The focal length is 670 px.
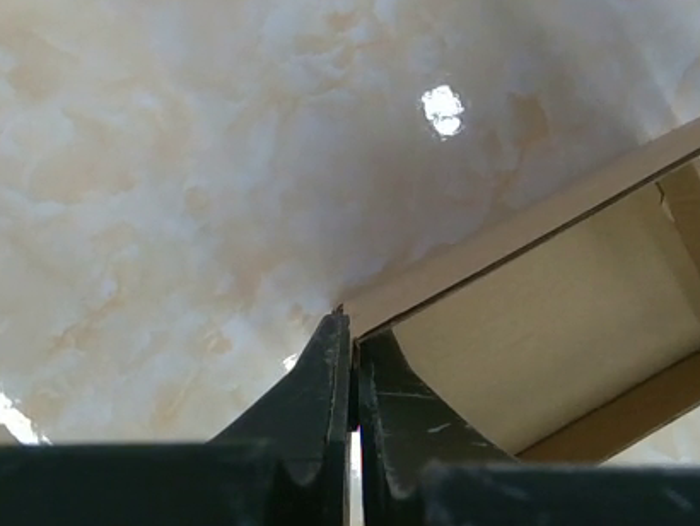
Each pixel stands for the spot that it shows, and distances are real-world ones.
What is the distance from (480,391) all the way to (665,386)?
0.228ft

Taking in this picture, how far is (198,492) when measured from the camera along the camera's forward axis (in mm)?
33

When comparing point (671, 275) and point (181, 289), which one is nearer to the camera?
point (181, 289)

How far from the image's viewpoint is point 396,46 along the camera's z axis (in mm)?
227

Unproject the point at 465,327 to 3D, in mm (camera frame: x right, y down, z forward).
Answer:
(41, 23, 238)

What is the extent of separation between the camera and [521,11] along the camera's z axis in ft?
0.762

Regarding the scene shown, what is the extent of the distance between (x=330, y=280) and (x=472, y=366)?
60 millimetres

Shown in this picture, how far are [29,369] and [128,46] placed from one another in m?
0.112

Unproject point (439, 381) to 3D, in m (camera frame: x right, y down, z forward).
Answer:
(0.032, 0.042, 0.240)

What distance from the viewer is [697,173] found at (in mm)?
228

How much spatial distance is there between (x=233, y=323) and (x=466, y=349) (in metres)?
0.083

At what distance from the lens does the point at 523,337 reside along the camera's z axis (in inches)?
9.54

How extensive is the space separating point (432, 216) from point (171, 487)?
20.9cm

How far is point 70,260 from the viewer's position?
8.66 inches

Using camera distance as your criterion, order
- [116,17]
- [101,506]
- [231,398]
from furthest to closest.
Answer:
[231,398], [116,17], [101,506]

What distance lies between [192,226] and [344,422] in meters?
0.149

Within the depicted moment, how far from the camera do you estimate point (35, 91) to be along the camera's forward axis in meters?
0.212

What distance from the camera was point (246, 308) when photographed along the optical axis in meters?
0.231

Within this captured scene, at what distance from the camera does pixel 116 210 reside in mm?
220

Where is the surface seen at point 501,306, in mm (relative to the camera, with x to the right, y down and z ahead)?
(54, 15, 239)

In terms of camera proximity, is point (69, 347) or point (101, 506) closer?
point (101, 506)

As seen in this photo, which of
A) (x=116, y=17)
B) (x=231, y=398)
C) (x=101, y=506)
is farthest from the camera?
(x=231, y=398)
